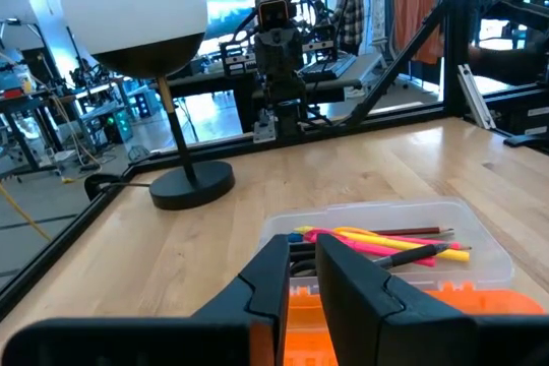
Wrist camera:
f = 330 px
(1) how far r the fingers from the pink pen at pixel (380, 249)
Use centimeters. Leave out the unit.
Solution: 24.3
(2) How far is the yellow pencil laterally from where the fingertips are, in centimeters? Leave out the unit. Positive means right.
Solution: 16.9
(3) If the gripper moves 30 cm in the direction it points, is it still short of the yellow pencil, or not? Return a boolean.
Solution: False
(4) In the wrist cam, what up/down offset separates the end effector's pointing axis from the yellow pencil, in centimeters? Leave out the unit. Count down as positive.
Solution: 11.1
